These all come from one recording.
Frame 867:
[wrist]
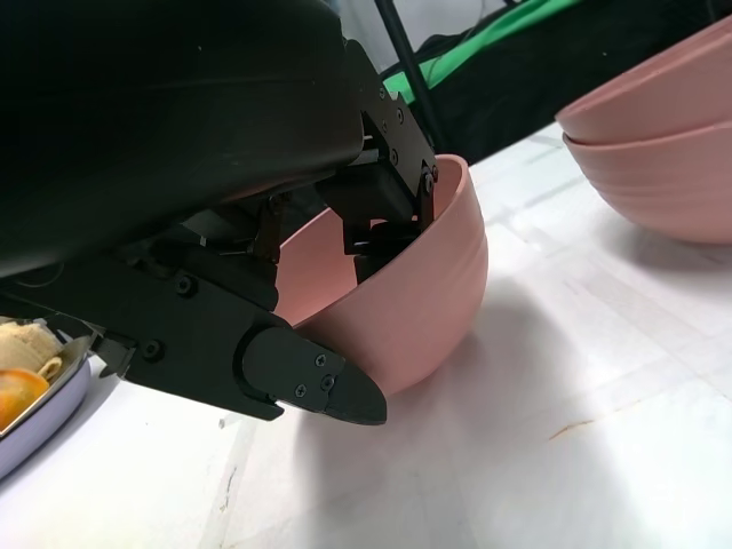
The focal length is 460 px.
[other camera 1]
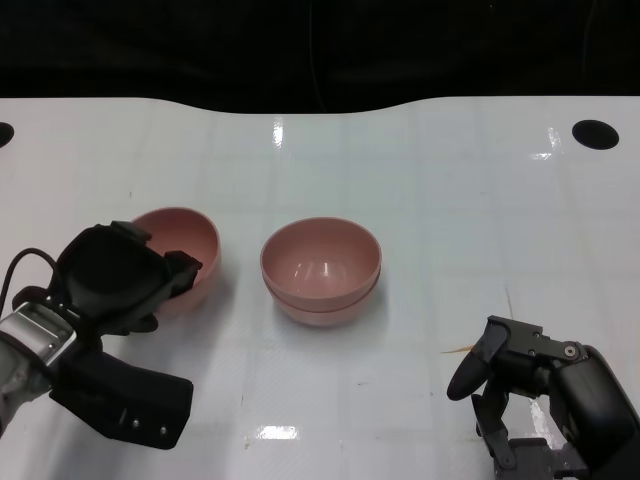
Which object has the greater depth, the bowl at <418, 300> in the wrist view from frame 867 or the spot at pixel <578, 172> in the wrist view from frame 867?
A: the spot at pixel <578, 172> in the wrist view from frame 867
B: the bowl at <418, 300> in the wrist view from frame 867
A

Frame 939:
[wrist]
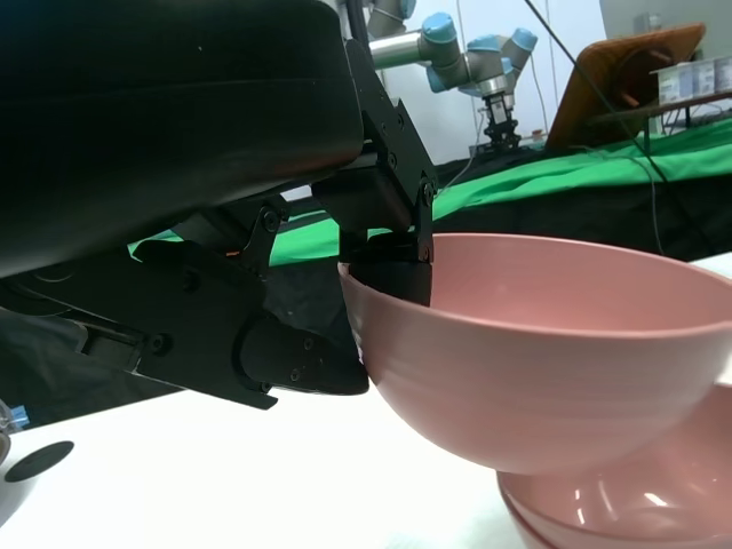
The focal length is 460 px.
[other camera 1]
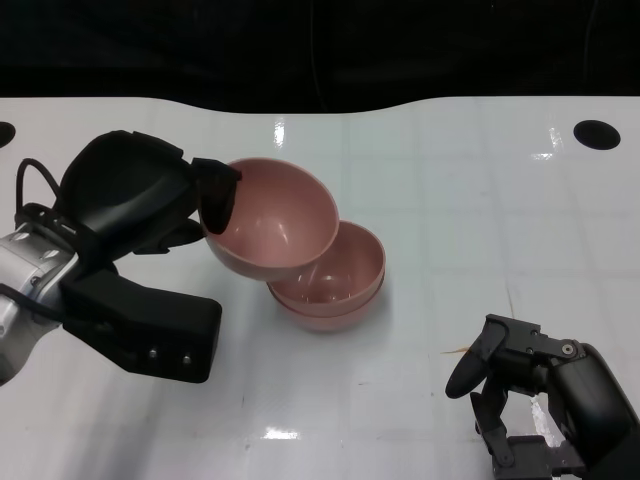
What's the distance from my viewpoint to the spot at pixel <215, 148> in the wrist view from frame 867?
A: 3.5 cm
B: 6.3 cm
B

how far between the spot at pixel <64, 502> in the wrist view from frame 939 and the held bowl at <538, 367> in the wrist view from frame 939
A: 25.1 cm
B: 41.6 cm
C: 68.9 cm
B

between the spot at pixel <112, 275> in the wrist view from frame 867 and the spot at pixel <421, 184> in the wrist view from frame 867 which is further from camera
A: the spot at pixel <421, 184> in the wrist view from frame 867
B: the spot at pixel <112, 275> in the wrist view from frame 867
A

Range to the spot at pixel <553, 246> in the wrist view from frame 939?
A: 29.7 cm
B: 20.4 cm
B

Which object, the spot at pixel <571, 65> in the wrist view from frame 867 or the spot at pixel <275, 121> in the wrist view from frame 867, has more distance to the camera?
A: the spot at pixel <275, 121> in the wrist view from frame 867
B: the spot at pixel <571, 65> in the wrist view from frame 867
B

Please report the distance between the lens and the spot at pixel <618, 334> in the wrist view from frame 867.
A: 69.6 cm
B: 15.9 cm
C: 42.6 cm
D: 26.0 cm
B

